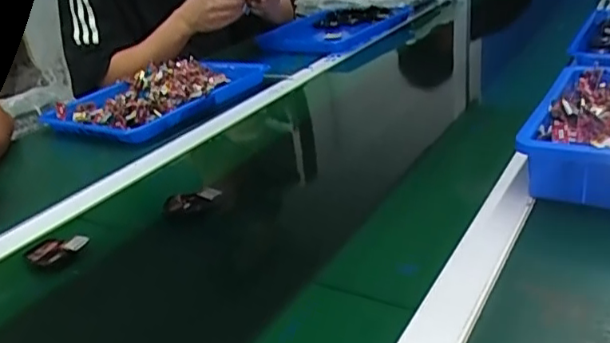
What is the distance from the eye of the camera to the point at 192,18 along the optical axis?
108.1cm

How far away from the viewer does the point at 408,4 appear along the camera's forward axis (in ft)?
4.56

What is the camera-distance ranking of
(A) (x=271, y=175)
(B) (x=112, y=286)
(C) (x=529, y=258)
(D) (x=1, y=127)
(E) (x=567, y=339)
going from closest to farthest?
(E) (x=567, y=339), (C) (x=529, y=258), (B) (x=112, y=286), (D) (x=1, y=127), (A) (x=271, y=175)

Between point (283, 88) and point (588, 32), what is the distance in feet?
1.62

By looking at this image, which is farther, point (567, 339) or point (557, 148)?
point (557, 148)

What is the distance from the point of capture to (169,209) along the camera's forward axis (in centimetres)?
59.8

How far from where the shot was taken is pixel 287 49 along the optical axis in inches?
46.28

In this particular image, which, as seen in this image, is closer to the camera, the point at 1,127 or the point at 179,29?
the point at 1,127

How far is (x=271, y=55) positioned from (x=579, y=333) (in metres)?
0.89

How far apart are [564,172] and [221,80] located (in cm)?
64.0

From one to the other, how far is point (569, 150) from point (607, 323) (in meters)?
0.16

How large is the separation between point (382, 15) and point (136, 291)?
2.770 ft

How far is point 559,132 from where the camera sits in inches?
21.10

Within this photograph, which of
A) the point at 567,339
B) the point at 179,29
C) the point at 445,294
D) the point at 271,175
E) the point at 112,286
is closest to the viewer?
the point at 567,339

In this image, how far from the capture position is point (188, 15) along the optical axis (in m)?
1.08

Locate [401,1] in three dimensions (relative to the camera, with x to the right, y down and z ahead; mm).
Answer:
(232, -409, 1365)

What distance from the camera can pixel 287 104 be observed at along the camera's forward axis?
1.16 meters

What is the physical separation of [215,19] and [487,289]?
2.672 feet

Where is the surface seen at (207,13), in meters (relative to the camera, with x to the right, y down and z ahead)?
(-0.185, -0.299, 1.073)

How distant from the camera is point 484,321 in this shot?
0.40m

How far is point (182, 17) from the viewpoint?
1.08m

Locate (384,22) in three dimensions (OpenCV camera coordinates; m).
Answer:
(0.175, -0.328, 1.249)
